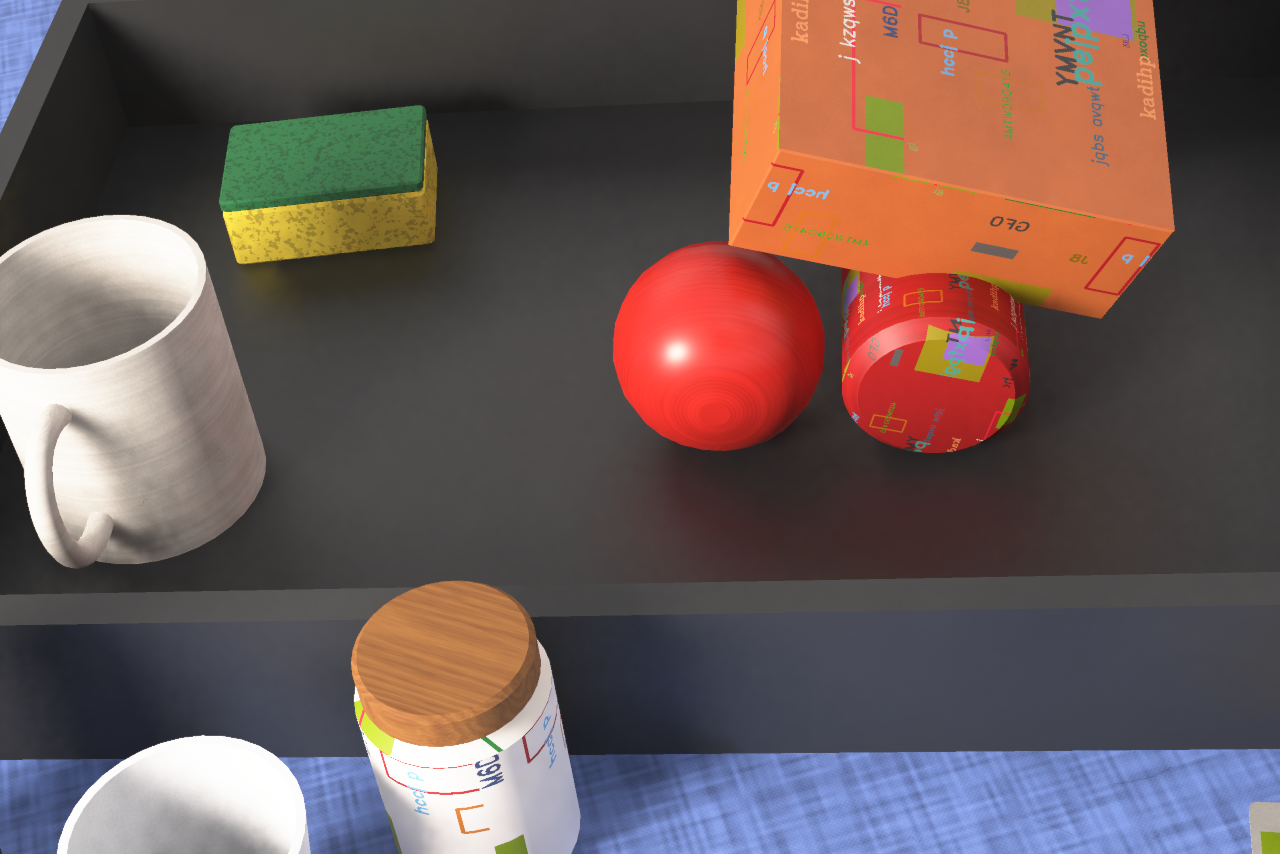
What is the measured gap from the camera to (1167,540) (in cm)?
79.9

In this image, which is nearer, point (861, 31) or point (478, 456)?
point (861, 31)

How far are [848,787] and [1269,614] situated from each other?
0.505 feet

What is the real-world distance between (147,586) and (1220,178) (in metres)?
0.494

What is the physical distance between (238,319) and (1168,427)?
0.402 metres

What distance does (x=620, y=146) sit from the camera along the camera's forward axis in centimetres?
101.0

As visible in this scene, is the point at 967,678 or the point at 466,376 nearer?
the point at 967,678

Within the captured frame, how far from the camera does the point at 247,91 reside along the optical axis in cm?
104.2

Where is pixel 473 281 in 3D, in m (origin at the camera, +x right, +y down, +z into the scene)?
(-0.074, -0.064, 0.949)

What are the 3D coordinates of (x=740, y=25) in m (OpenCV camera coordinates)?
(0.040, -0.160, 0.853)

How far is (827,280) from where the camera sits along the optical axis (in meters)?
0.925

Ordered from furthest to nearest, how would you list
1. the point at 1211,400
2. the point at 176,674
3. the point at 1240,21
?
1. the point at 1240,21
2. the point at 1211,400
3. the point at 176,674

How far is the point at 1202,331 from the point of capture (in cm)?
87.9

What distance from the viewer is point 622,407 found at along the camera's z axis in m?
0.881

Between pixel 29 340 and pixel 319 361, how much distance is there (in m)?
0.126

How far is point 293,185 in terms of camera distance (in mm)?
951

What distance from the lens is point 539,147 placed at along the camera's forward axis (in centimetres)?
101.6

